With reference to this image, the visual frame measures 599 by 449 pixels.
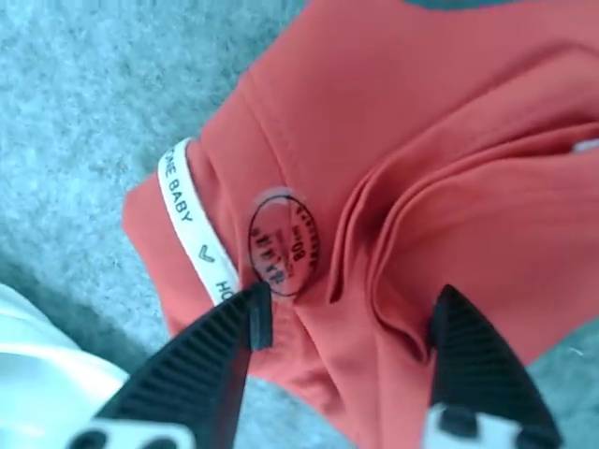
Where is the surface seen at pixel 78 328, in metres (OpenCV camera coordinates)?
(-0.083, 0.039, 0.160)

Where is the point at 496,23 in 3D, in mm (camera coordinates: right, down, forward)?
(53, -54, 114)

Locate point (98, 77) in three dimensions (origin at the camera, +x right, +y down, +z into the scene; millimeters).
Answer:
(-62, -46, 133)

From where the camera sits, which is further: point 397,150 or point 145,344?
point 145,344

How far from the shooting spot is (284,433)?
0.544 ft

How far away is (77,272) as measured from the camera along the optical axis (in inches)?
6.04

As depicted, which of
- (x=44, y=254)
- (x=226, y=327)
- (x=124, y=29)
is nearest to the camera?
(x=226, y=327)

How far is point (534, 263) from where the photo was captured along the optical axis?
5.00 inches

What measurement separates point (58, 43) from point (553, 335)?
0.178 meters

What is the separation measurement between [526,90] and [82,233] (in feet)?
0.482

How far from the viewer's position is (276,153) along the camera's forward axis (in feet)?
0.401

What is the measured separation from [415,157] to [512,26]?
0.042 meters

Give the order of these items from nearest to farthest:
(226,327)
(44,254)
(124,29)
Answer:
(226,327) → (124,29) → (44,254)

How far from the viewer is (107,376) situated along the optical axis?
149 millimetres

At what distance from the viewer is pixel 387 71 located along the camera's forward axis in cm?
11.7

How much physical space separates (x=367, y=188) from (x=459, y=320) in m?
0.043

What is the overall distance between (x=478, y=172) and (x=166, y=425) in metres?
0.101

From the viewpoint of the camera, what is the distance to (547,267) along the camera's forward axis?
12.7cm

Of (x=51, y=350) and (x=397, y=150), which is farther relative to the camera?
(x=51, y=350)

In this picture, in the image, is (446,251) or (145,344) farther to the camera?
(145,344)

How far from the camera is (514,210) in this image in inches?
4.91

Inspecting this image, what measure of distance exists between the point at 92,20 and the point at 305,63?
0.067m

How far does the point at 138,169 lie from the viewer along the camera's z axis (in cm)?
14.0
